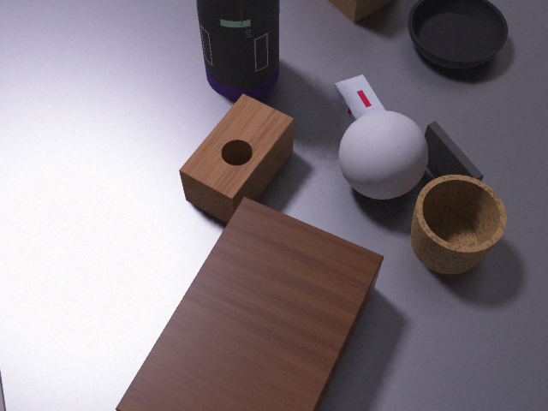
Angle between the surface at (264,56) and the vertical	0°
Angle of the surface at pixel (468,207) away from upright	6°
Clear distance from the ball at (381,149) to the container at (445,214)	0.4 in
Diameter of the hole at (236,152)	0.9 in
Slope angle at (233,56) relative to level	90°
